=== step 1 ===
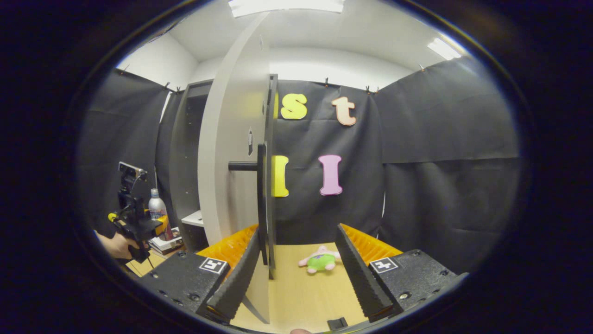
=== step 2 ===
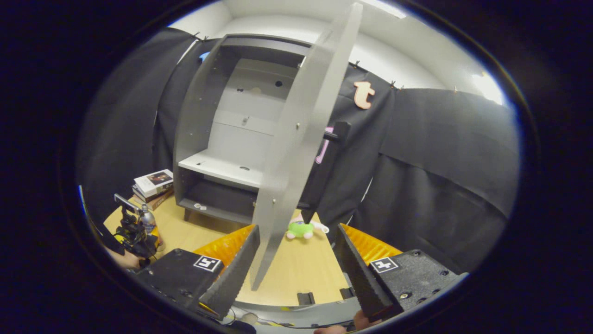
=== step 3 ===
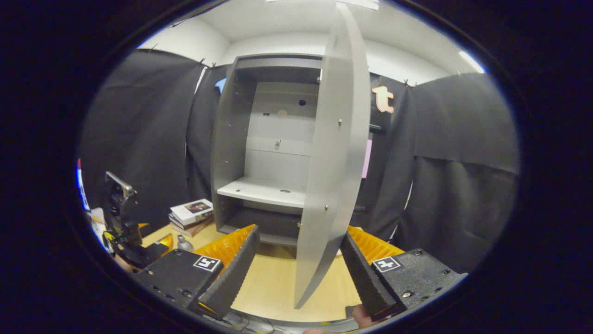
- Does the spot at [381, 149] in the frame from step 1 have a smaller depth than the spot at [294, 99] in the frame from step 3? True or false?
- false
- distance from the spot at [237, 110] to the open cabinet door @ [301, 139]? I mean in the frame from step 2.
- around 77.4 centimeters
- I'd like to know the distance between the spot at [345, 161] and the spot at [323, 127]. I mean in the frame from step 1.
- around 31.4 centimeters
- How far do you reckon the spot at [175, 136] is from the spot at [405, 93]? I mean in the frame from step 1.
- around 145.9 centimeters
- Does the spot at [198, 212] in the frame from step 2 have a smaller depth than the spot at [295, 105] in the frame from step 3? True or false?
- true
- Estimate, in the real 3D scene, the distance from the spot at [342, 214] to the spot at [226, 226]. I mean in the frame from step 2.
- around 99.2 centimeters
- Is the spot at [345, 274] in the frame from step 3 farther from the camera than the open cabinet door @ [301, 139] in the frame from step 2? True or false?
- true
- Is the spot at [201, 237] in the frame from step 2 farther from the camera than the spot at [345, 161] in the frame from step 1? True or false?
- false
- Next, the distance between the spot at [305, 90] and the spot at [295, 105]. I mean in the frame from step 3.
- around 12.4 centimeters
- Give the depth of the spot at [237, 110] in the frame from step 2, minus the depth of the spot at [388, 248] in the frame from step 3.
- 63.4 centimeters
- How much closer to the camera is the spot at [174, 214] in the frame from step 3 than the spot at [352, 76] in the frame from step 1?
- 51.1 centimeters
